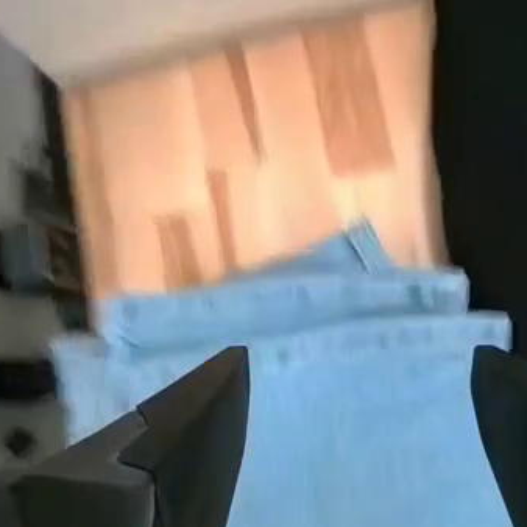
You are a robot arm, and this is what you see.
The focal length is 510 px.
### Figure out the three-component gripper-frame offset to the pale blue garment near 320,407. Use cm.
left 0.3 cm, then down 12.7 cm, then forward 17.1 cm

